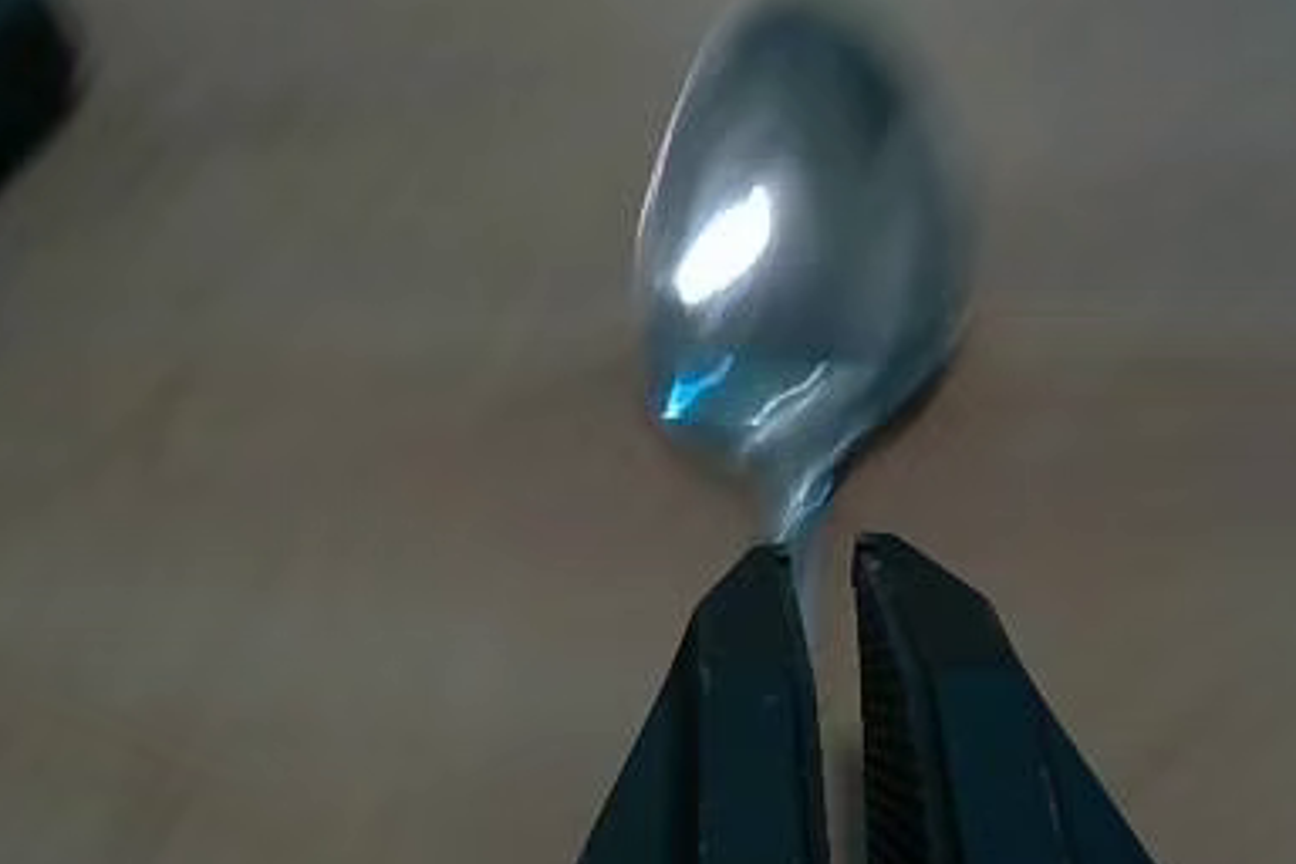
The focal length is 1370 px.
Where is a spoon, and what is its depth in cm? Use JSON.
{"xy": [801, 248], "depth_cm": 13.9}
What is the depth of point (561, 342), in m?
0.162
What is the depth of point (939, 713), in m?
0.079
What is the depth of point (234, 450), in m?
0.173
